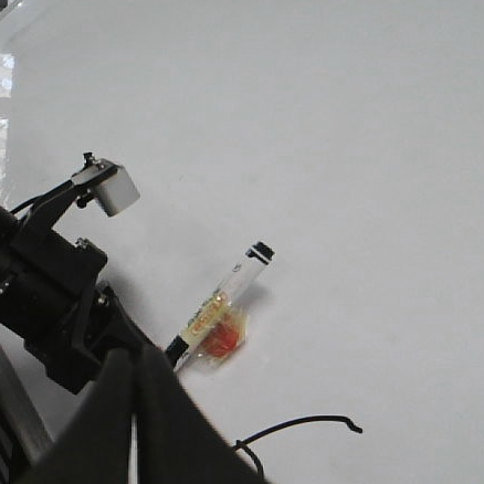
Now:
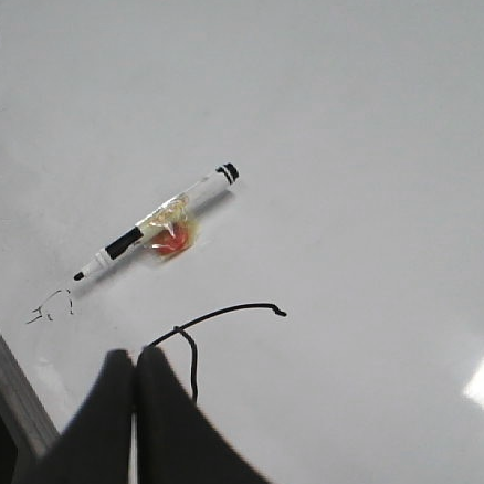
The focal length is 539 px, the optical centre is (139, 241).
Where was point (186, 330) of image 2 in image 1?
[249, 446]
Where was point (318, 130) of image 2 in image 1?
[379, 205]
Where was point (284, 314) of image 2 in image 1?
[360, 430]
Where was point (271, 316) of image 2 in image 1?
[345, 432]
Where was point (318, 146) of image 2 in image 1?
[381, 224]
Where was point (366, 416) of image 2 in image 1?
out of view
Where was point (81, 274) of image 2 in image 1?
hidden
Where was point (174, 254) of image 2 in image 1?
[227, 356]
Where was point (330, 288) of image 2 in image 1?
[411, 401]
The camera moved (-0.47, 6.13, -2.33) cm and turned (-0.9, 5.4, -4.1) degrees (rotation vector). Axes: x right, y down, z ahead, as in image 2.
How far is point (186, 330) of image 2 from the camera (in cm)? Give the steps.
In image 1: (249, 446)
Lens distortion: small
Corrected for the turn = (249, 446) rotated by (0.9, -5.4, 4.1) degrees = (182, 439)
Parallax in y = 439 - 330 = 109 px
Pixels from centre = 439 - 241 = 198 px
Depth = (focal length × move down - pixels from centre × move ahead) / parallax = (539 × 6.13 - 198 × (-2.33)) / 109 = (3304.07 - (-461.34)) / 109 = 3765.41 / 109 = 34.5 cm
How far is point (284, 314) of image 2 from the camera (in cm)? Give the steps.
In image 1: (360, 430)
Lens distortion: small
Corrected for the turn = (360, 430) rotated by (0.9, -5.4, 4.1) degrees = (289, 428)
Parallax in y = 428 - 314 = 114 px
Pixels from centre = 428 - 241 = 187 px
Depth = (focal length × move down - pixels from centre × move ahead) / parallax = (539 × 6.13 - 187 × (-2.33)) / 114 = (3304.07 - (-435.71)) / 114 = 3739.78 / 114 = 32.8 cm
